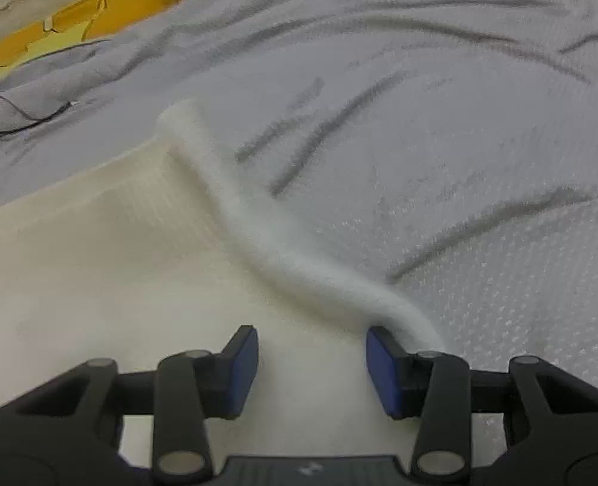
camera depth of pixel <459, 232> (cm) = 22
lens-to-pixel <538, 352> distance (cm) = 16
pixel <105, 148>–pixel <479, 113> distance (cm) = 32
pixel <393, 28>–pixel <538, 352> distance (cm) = 37
